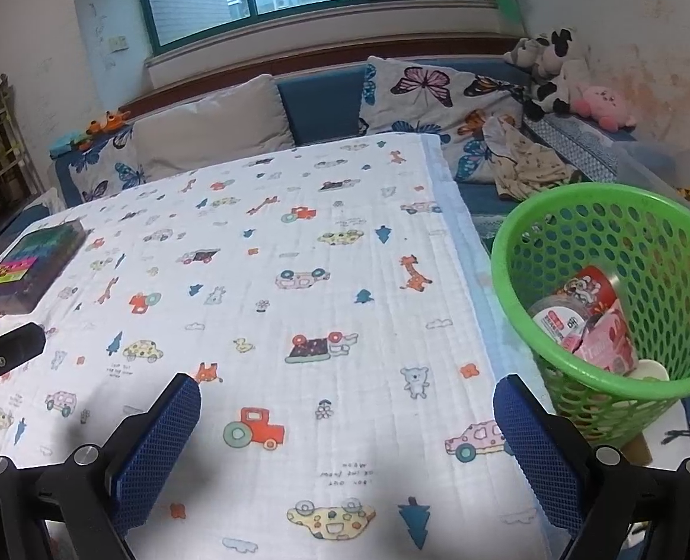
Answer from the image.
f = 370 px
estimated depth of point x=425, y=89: 43.8 in
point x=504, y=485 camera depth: 6.9 in
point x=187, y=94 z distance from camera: 57.6 in
